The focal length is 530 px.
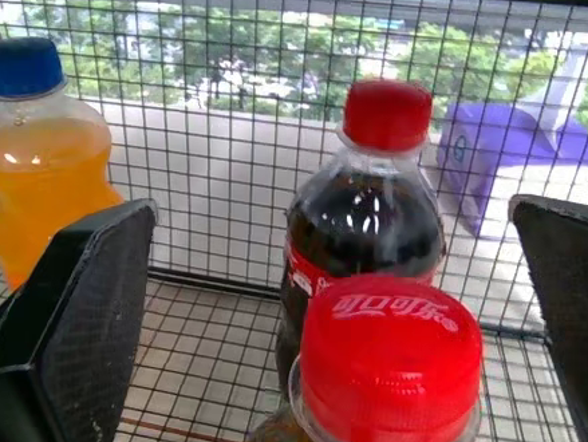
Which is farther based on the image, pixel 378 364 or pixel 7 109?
pixel 7 109

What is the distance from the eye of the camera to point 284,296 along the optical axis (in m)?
0.215

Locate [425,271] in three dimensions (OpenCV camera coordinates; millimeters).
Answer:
(48, 18, 202)

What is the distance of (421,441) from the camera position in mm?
81

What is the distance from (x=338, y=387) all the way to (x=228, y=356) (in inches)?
9.43

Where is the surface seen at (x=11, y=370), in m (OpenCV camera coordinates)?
(-0.031, 0.016, 0.056)

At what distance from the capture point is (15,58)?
199mm

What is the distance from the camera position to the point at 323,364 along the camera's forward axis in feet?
0.269

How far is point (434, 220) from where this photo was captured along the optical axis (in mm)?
205

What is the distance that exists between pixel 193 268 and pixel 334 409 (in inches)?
12.19

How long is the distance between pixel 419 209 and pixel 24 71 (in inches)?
6.40

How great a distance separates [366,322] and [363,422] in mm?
15

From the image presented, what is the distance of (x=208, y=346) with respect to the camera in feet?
1.031

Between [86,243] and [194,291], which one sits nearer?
[86,243]

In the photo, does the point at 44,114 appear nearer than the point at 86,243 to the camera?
No

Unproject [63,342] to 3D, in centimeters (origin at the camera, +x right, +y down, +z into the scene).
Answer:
(-2.8, 1.5, 6.2)

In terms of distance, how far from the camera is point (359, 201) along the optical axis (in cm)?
18.6

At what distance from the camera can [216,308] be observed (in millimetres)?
339

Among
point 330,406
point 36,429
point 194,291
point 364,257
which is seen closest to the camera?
point 36,429

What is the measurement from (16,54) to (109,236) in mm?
163

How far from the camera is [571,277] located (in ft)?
0.281

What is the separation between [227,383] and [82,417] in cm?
23.6

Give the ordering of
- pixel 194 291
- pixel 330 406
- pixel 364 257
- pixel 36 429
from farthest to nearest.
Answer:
pixel 194 291
pixel 364 257
pixel 330 406
pixel 36 429
